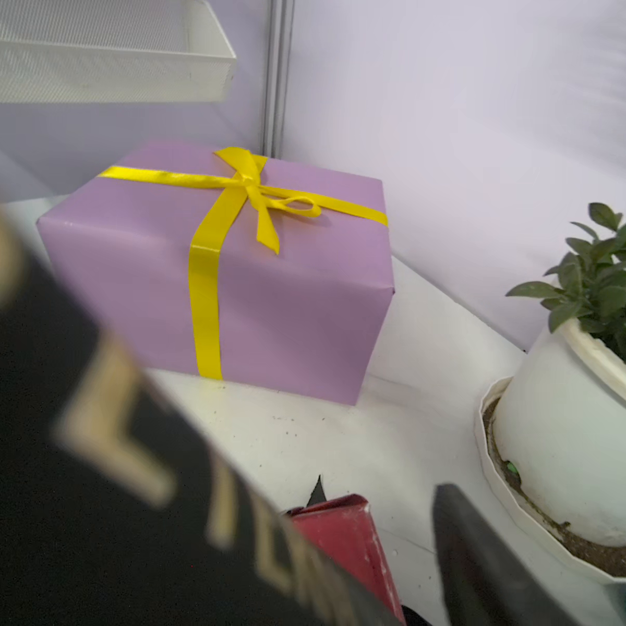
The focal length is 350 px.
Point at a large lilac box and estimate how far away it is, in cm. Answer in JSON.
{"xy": [223, 282], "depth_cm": 23.9}
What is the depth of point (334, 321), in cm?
25.3
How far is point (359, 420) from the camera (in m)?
0.311
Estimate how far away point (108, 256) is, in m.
0.235
